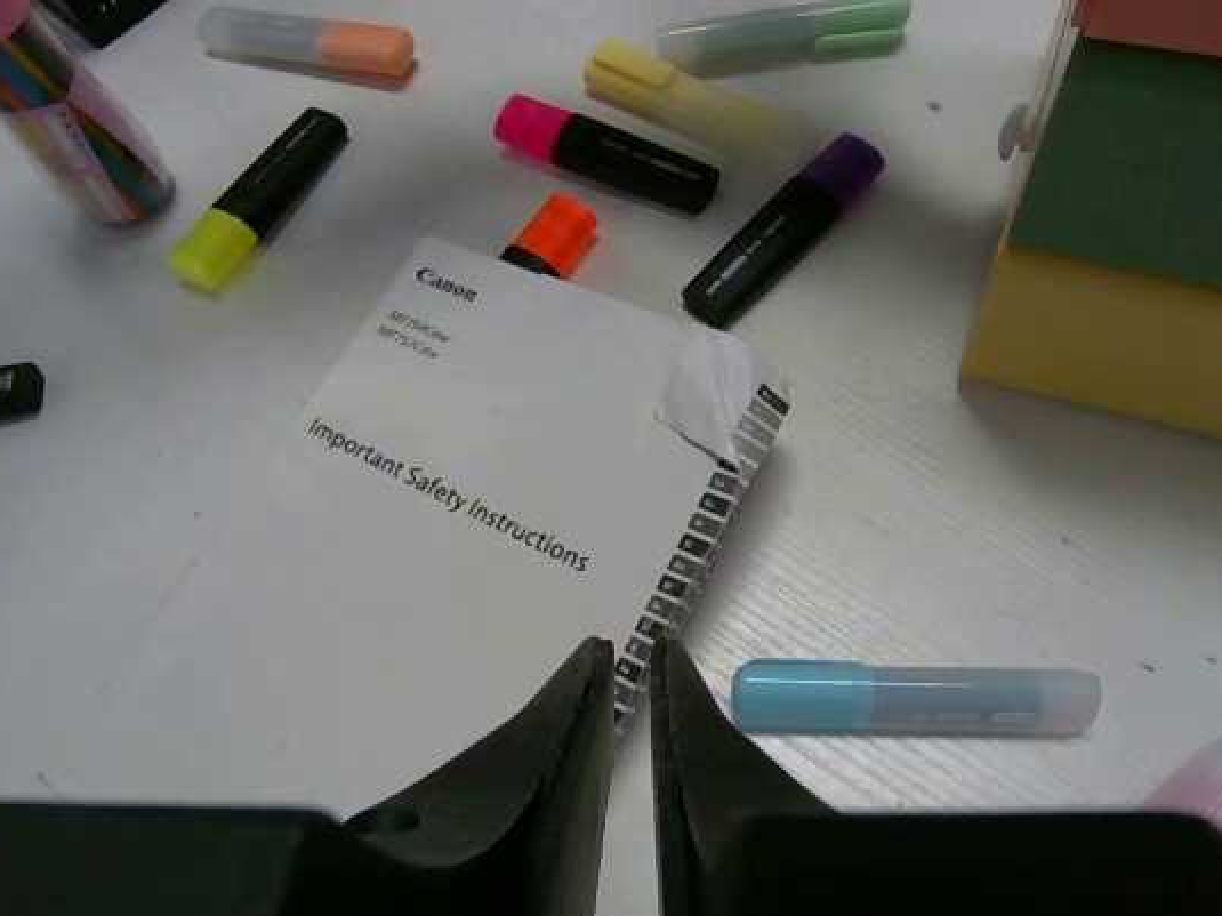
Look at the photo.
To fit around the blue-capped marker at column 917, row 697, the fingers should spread 2.3 centimetres.
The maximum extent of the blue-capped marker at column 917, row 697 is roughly 11.8 centimetres.
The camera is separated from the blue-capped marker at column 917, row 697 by 29.0 centimetres.
